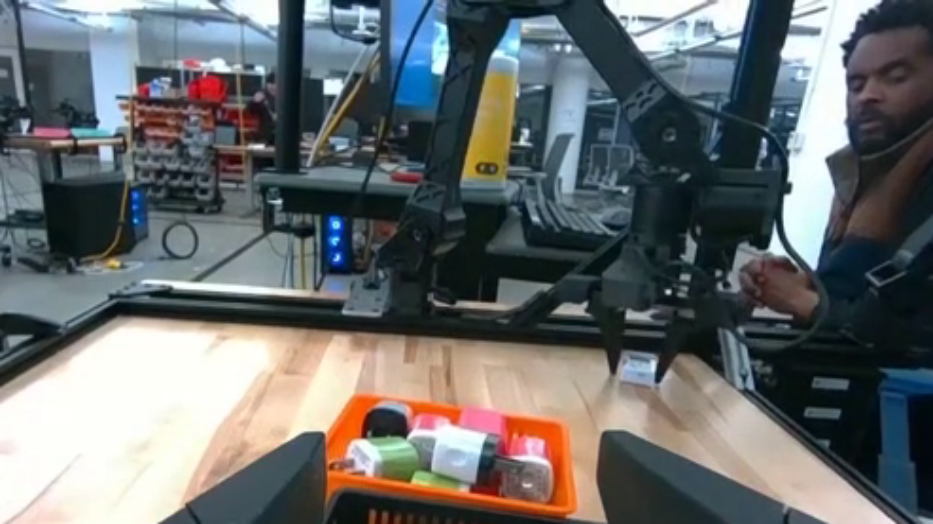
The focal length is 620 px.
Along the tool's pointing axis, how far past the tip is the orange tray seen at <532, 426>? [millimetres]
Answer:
276 mm in the pointing direction.
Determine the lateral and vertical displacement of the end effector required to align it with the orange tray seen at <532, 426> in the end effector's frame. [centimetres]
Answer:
The gripper should go 7 cm right and 14 cm down.
